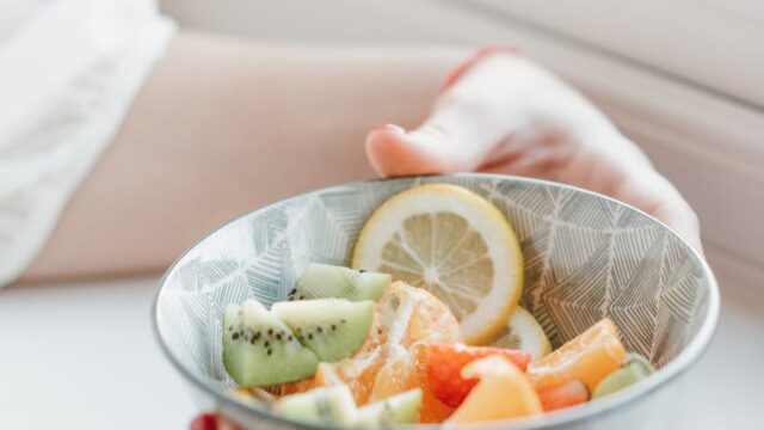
Prompt: The lemon slice near [448, 253] length?
Response: 5.8 centimeters.

Prompt: How far back from the lens is the lemon slice near [448, 253]?
Response: 60.3 centimeters.

Prompt: What is the direct line distance between the lemon slice near [448, 253] and the kiwi slice near [339, 283]?
Response: 4.3 centimeters.

